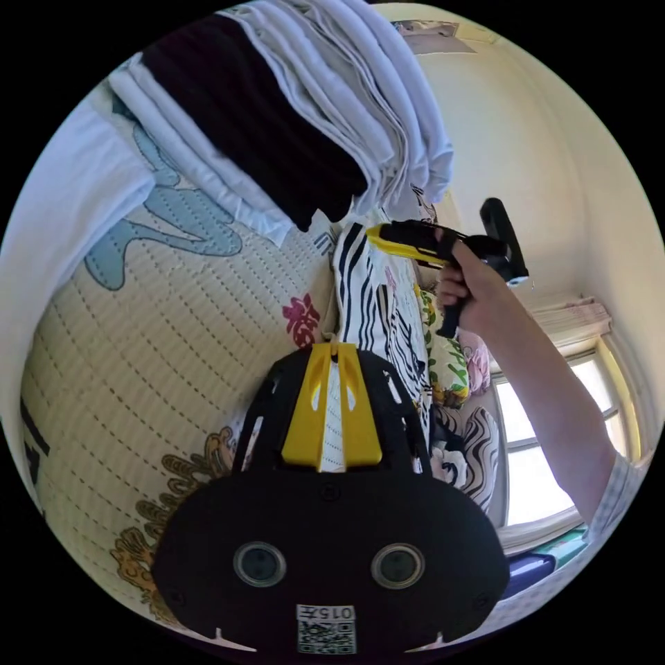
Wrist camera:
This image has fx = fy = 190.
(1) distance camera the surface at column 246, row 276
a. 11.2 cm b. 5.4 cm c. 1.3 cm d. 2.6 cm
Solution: a. 11.2 cm
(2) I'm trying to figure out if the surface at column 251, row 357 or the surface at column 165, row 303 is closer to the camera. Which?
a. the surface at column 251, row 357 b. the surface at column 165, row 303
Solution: b. the surface at column 165, row 303
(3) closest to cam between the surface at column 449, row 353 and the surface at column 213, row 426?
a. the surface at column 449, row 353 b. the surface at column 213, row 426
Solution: b. the surface at column 213, row 426
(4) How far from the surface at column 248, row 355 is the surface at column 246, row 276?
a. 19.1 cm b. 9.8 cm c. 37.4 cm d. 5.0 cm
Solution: d. 5.0 cm
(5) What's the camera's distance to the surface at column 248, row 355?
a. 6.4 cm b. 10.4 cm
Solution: b. 10.4 cm
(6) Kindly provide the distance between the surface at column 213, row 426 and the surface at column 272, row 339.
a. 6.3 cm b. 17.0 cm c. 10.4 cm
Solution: a. 6.3 cm
